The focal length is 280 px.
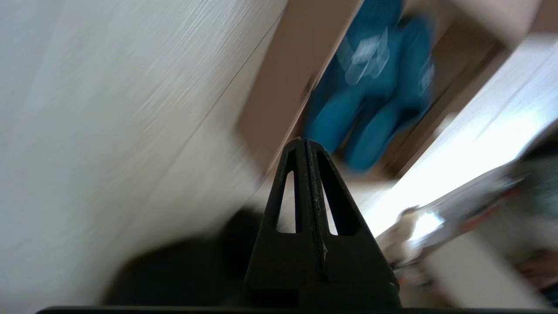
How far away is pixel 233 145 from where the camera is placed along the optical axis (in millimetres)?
509

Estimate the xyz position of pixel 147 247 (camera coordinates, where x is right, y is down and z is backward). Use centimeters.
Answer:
(-26.7, 18.1, -58.4)

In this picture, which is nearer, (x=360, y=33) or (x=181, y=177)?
(x=360, y=33)

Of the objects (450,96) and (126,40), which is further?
(450,96)

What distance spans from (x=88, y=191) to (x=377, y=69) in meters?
0.48

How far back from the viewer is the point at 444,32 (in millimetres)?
481

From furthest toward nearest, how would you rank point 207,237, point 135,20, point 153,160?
point 207,237
point 153,160
point 135,20

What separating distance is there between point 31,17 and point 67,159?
187 mm

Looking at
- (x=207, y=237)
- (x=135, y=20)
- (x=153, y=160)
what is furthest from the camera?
(x=207, y=237)

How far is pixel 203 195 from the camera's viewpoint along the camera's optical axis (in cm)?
56.0

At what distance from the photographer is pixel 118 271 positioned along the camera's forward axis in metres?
0.59

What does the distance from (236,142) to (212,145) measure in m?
0.04

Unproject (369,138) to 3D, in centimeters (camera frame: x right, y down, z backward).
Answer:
(15.9, -3.8, -48.2)

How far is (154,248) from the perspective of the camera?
0.60m

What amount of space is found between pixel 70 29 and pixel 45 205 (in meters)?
0.28

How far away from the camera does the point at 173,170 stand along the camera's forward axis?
48.8 centimetres

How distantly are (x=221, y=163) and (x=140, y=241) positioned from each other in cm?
23.3

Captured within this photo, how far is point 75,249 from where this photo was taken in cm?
50.7

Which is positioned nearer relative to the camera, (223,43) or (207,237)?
(223,43)

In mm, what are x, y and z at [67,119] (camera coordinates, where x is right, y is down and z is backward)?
(-268, -52, -361)

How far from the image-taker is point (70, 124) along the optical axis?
0.37 meters

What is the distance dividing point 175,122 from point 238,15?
17.9 centimetres

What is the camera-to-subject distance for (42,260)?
49.2 centimetres
